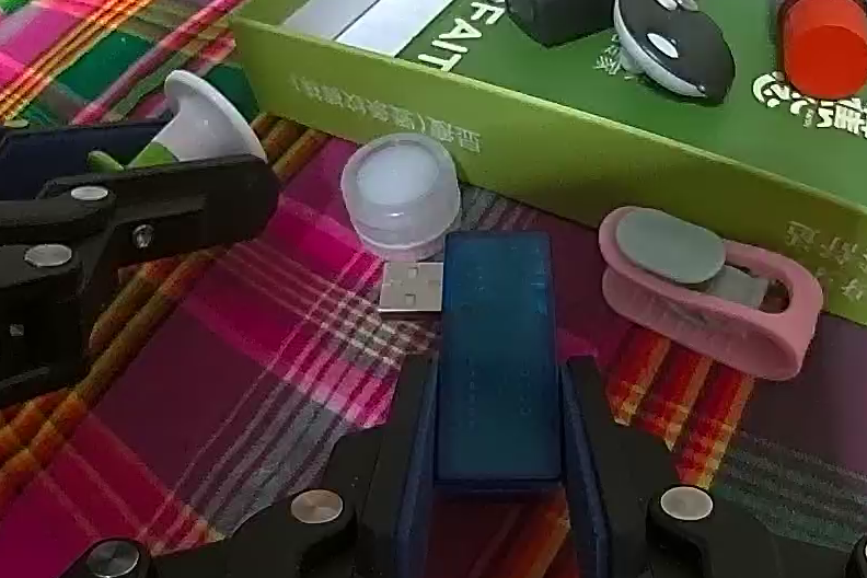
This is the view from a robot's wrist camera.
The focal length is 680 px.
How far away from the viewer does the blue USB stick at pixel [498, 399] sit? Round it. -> Around 4 in
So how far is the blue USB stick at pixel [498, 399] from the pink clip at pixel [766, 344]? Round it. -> Around 2 in
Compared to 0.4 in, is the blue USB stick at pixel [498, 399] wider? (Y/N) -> Y
